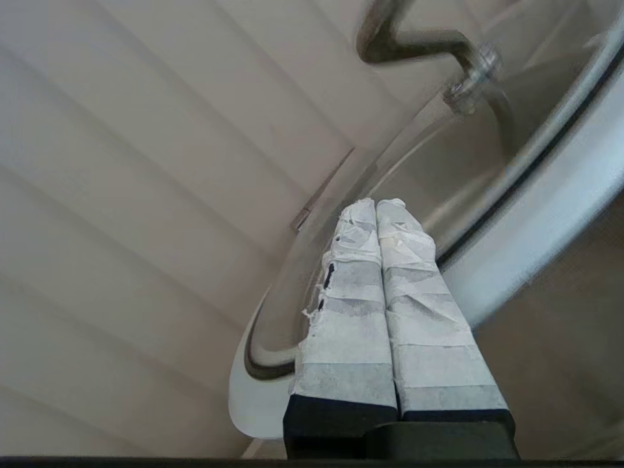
| camera depth of the surface at (x=247, y=237) | 18.0 in |
| camera depth of the surface at (x=78, y=230) | 14.8 in |
| camera depth of the surface at (x=139, y=56) | 14.5 in |
| camera depth of the surface at (x=289, y=156) | 18.0 in |
| camera depth of the surface at (x=348, y=38) | 17.8 in |
